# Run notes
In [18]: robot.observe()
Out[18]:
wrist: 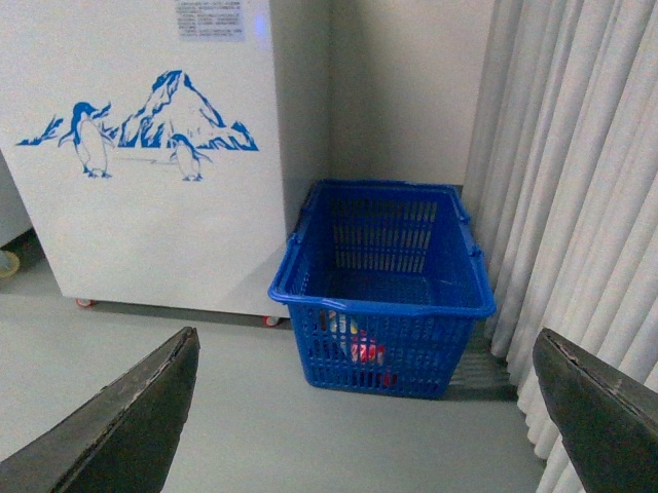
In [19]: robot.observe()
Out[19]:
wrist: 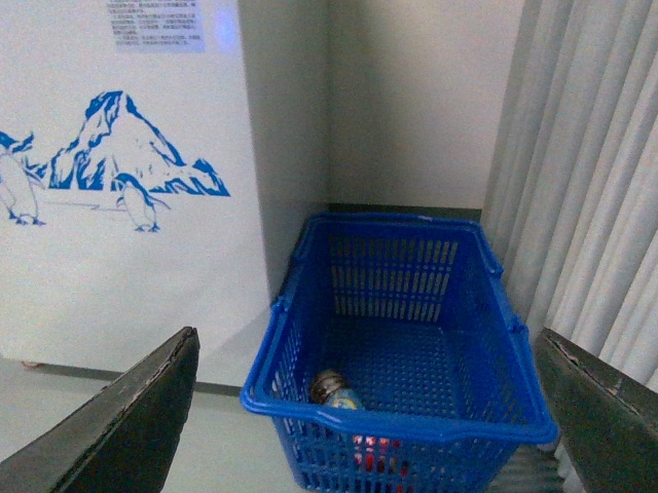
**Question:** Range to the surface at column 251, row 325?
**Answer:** Around 603 mm.

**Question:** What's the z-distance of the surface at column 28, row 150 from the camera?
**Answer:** Maybe 498 mm.

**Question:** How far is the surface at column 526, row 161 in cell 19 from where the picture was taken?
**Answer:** That's 720 mm.

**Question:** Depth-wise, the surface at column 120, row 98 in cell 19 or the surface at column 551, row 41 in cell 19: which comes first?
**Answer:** Should be the surface at column 120, row 98 in cell 19.

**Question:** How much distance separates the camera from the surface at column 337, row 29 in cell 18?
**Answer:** Somewhere near 881 mm.

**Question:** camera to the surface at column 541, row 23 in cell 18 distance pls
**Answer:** Roughly 623 mm.

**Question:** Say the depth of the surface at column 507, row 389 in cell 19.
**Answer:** It's about 521 mm away.

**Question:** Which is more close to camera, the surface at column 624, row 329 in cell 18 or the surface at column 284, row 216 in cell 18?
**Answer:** The surface at column 624, row 329 in cell 18.

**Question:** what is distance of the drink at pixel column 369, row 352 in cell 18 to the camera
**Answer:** 705 mm.

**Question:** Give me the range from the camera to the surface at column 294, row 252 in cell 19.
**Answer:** It's about 683 mm away.

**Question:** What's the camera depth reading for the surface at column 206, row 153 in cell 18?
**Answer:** That's 677 mm.

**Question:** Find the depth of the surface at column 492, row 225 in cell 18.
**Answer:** I'd say 828 mm.

